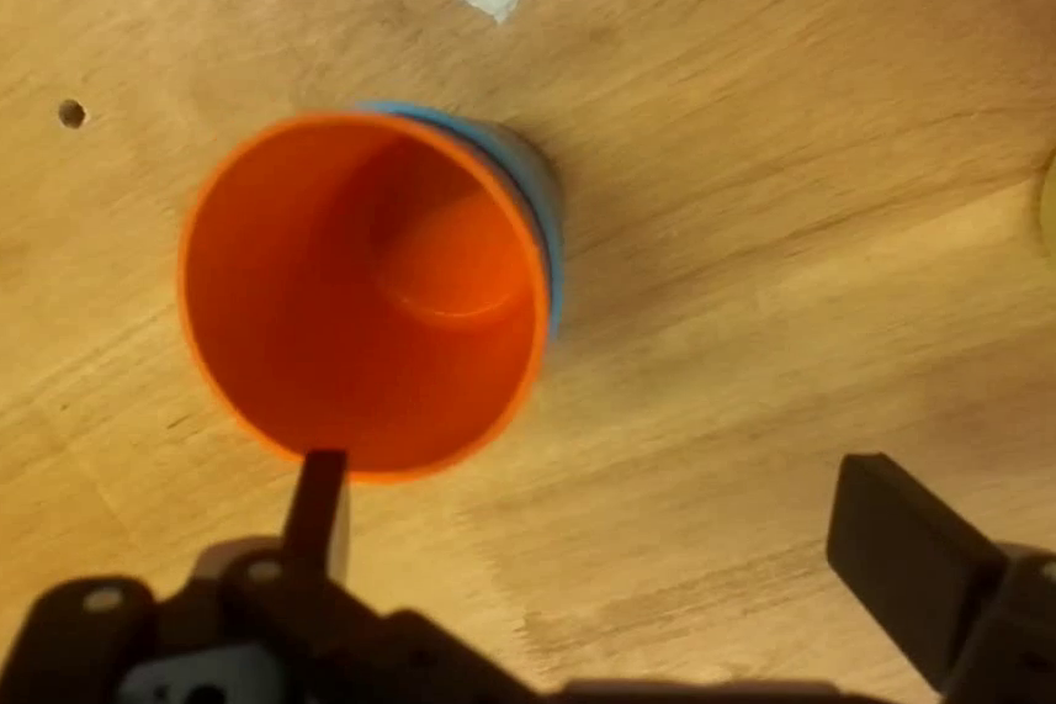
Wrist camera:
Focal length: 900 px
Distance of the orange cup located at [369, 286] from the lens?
around 10.2 inches
